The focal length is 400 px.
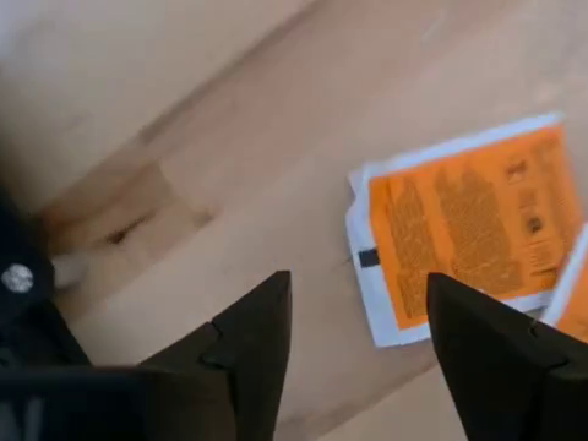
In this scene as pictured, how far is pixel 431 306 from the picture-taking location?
9.8cm

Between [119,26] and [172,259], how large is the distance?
94mm

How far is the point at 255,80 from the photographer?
0.15 meters

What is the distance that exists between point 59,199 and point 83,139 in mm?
26

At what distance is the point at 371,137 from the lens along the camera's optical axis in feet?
0.48

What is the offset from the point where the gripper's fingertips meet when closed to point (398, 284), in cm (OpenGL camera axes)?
(2.0, -0.3, -3.5)

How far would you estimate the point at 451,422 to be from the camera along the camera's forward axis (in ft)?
0.47

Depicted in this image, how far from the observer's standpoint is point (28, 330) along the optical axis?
0.15 metres

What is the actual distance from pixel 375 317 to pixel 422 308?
0.69 inches

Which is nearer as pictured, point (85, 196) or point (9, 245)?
point (9, 245)

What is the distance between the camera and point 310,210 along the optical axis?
0.493 ft

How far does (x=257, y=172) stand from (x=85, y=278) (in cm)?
8.3

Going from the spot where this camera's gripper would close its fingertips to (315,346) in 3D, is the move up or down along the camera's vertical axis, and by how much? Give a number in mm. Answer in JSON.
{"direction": "down", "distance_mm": 28}

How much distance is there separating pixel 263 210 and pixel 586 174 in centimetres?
11.8

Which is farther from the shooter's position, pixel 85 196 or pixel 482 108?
pixel 85 196

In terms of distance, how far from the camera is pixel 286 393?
0.505 ft

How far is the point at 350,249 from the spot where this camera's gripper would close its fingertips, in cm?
4.1

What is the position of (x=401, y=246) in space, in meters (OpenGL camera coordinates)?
(0.039, -0.010, -0.142)

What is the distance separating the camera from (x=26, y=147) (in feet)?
0.56

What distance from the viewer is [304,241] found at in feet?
0.50

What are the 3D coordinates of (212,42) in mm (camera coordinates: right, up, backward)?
(-31, 68, -155)

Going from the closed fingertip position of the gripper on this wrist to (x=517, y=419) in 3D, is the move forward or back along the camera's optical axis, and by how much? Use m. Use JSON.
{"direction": "back", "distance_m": 0.047}

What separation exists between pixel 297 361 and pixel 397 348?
39mm

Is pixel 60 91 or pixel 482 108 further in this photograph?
pixel 60 91

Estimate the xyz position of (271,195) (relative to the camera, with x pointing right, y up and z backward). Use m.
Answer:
(-0.008, 0.010, -0.153)
